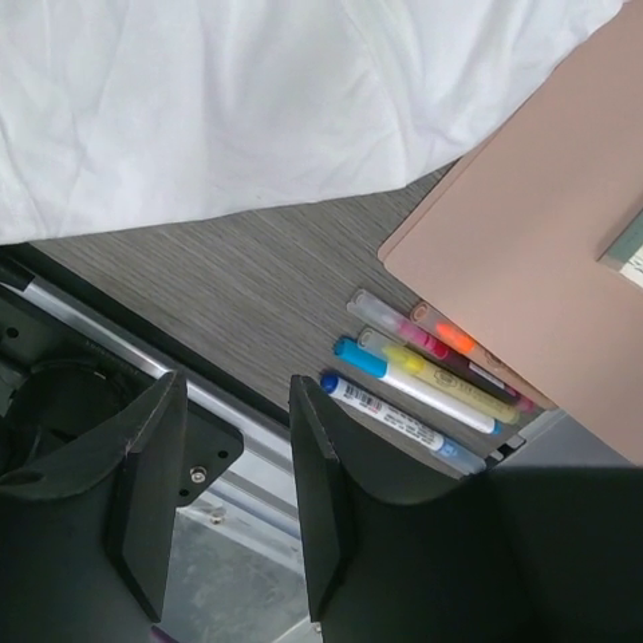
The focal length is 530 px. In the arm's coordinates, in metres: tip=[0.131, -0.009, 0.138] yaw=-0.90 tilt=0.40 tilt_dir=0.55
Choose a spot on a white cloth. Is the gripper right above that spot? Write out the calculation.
White cloth: pixel (105, 114)
Going straight down, the gripper lands at: (227, 238)
Error right in the picture ~ -0.054 m
Error up in the picture ~ 0.059 m
Picture right, in the arm's axes = (cos(yaw), sin(yaw)) = (cos(-0.90), sin(-0.90)) = (0.622, -0.783)
Picture up, in the arm's axes = (-sin(yaw), cos(yaw)) = (0.783, 0.622)
Move = error right * picture right + error up * picture up = -0.054 * (0.622, -0.783) + 0.059 * (0.783, 0.622) = (0.013, 0.079) m
Target = tip + move = (0.131, -0.009) + (0.013, 0.079) = (0.144, 0.070) m
Distance to move = sqrt(0.013**2 + 0.079**2) = 0.080 m
Lined up (within 0.02 m)? 0.080 >= 0.02, so no
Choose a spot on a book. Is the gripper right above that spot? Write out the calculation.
Book: pixel (640, 253)
Going straight down, the gripper lands at: (227, 238)
Error right in the picture ~ 0.197 m
Error up in the picture ~ 0.001 m
Picture right, in the arm's axes = (cos(yaw), sin(yaw)) = (cos(-0.90), sin(-0.90)) = (0.622, -0.783)
Picture up, in the arm's axes = (-sin(yaw), cos(yaw)) = (0.783, 0.622)
Move = error right * picture right + error up * picture up = 0.197 * (0.622, -0.783) + 0.001 * (0.783, 0.622) = (0.123, -0.154) m
Target = tip + move = (0.131, -0.009) + (0.123, -0.154) = (0.254, -0.163) m
Distance to move = sqrt(0.123**2 + (-0.154)**2) = 0.197 m
Lined up (within 0.02 m)? 0.197 >= 0.02, so no
